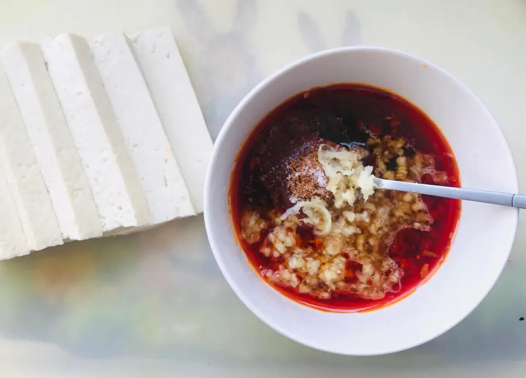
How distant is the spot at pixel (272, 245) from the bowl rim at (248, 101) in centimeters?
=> 6.5 centimetres.
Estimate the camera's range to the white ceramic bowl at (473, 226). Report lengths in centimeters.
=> 27.2 centimetres.
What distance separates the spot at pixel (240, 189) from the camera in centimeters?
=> 28.9 centimetres.
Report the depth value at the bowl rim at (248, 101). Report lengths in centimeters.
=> 25.8 centimetres.
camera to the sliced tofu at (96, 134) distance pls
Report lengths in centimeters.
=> 29.8 centimetres.
